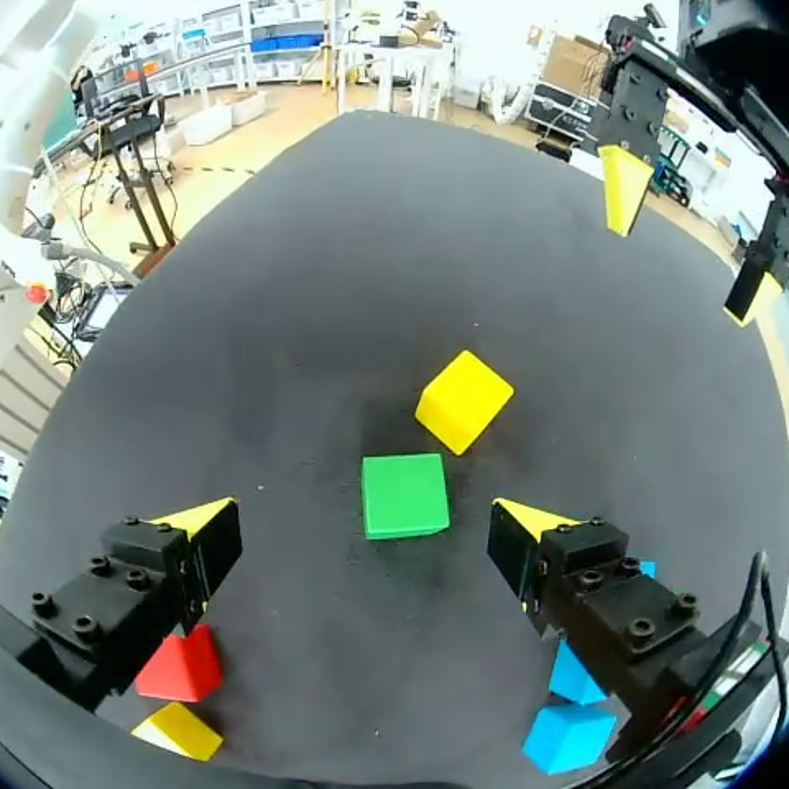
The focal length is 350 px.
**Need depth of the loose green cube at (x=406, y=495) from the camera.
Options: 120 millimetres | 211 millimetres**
120 millimetres

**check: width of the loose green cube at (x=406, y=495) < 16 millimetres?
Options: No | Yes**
No

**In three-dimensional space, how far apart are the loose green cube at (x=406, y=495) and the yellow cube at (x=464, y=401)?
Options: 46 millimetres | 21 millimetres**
46 millimetres

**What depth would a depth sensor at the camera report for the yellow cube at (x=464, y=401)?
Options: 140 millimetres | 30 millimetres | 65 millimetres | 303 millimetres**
140 millimetres

